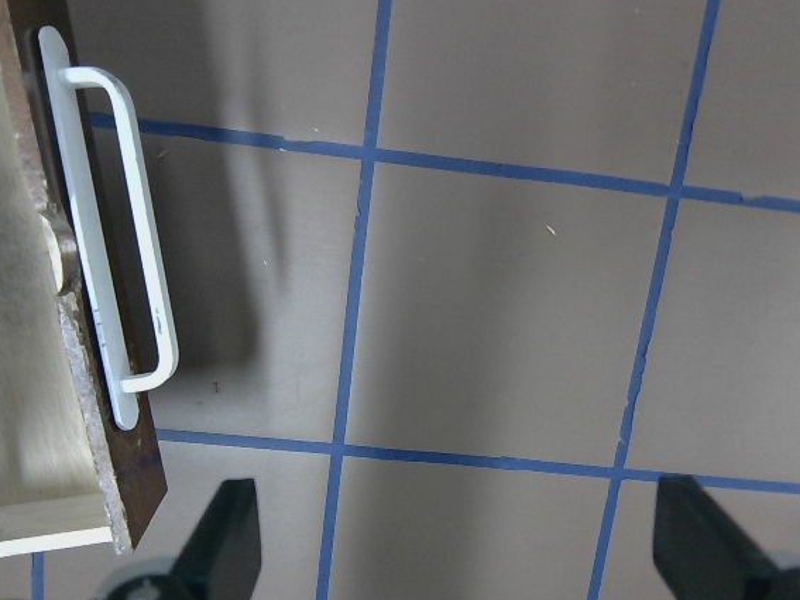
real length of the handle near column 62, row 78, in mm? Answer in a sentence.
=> Measured along its longest side, the handle near column 62, row 78 is about 166 mm.
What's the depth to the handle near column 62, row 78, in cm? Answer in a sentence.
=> The z-distance from the camera to the handle near column 62, row 78 is 32.5 cm.
